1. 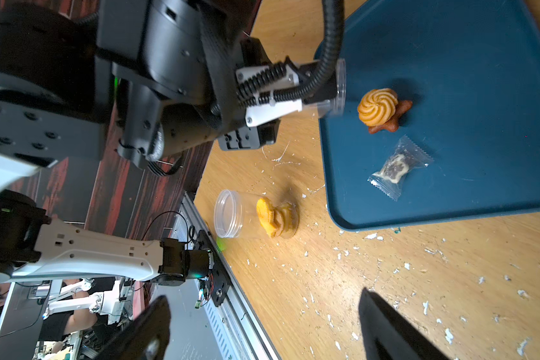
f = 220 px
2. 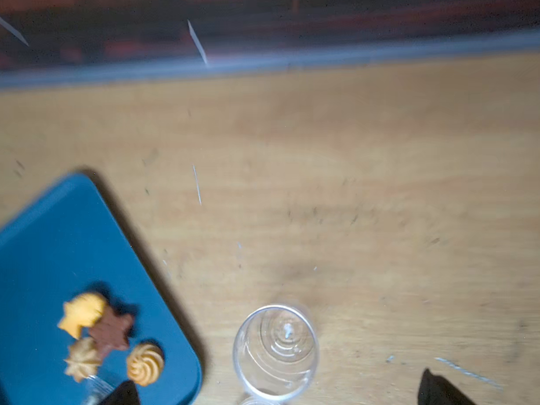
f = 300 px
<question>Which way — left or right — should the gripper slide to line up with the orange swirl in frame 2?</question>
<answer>left</answer>
